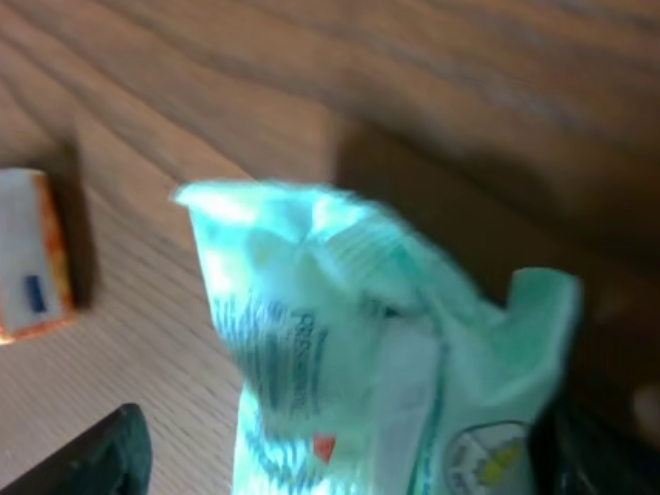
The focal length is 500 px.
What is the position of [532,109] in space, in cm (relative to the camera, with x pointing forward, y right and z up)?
(9.1, 3.7, 2.5)

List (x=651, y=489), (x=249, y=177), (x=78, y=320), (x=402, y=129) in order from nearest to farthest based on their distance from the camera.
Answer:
(x=651, y=489) → (x=402, y=129) → (x=249, y=177) → (x=78, y=320)

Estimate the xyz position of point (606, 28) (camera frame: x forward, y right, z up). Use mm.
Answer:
(84, 47, 37)

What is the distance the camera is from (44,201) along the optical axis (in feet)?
0.527

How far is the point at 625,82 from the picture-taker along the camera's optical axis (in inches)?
3.29

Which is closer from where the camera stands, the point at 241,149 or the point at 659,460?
the point at 659,460

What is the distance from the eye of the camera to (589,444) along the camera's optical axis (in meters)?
0.075

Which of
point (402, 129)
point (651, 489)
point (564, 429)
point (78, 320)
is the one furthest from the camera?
point (78, 320)

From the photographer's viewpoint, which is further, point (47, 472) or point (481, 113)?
point (481, 113)

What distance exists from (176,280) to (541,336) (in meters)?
0.096

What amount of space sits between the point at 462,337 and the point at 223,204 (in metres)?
0.052

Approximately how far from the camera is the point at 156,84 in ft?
0.452

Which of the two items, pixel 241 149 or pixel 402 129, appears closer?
pixel 402 129

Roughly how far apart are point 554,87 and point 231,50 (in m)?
0.076

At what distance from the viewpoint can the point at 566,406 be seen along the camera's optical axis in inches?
3.32

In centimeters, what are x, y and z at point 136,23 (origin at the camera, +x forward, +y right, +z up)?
(14.0, -5.4, 6.2)

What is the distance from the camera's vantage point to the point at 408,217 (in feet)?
0.344

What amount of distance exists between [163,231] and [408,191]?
0.074m

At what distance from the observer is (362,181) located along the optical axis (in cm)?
10.9

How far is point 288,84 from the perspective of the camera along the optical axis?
0.383 ft

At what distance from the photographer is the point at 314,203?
9.4 centimetres

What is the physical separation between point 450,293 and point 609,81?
45 millimetres
